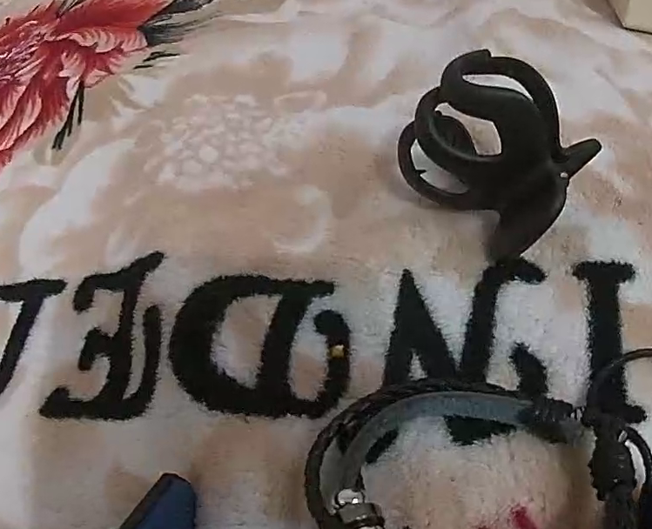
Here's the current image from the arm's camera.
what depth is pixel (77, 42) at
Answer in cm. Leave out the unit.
28.0

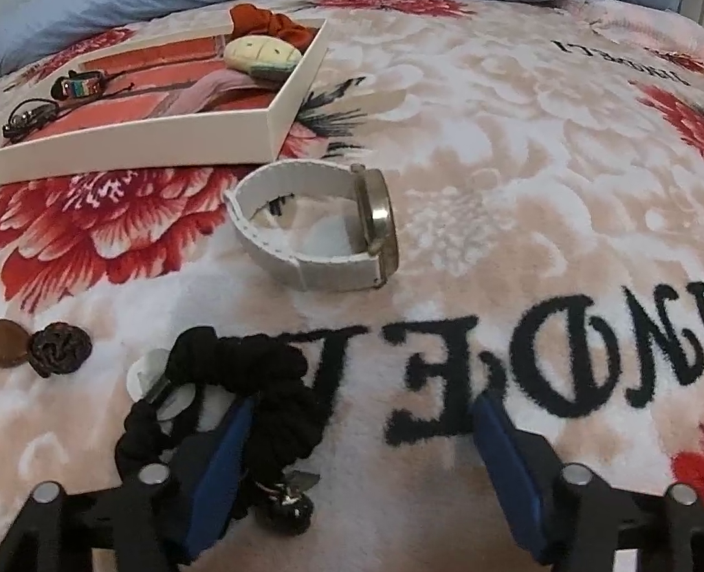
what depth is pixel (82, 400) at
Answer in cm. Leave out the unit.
12.3

